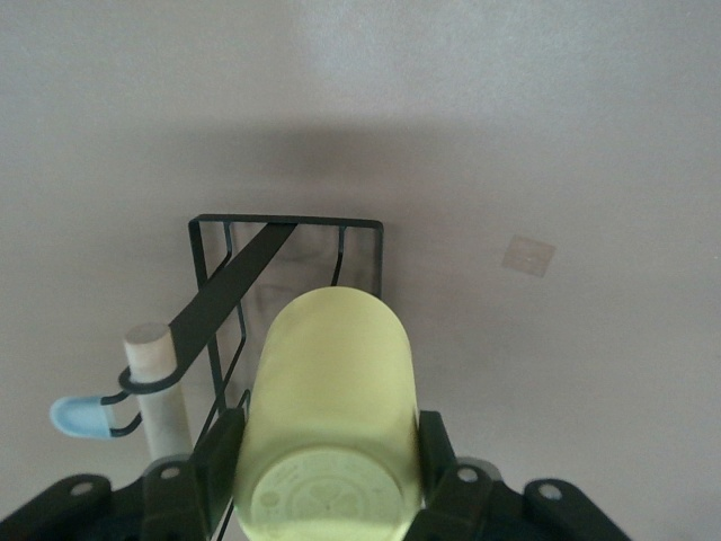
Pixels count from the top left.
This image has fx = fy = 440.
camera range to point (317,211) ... 29.2 cm
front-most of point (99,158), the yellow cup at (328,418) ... The yellow cup at (328,418)
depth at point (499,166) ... 26.7 cm
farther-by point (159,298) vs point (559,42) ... 9.4 cm
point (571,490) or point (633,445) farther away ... Point (633,445)
